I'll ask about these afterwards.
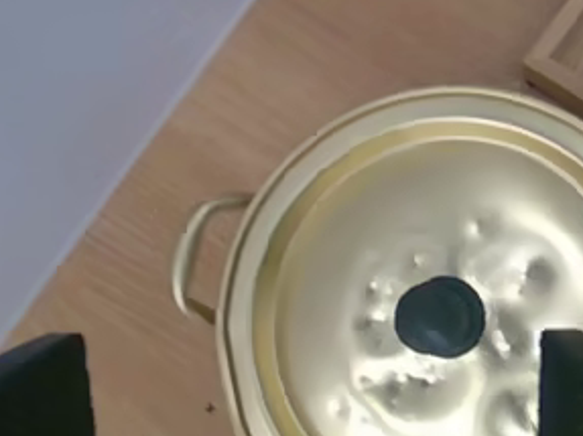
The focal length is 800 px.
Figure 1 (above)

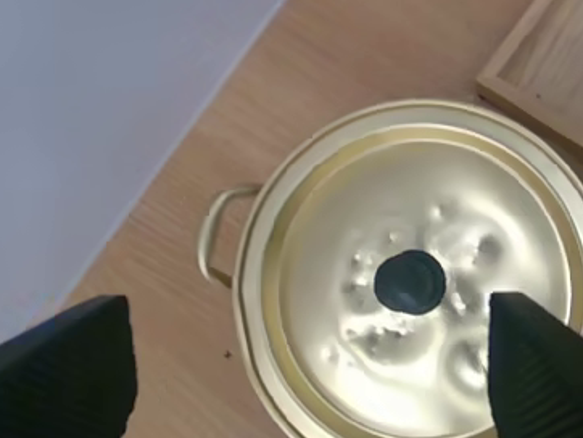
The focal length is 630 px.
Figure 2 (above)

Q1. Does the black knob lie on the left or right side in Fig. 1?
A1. right

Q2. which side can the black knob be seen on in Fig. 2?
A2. right

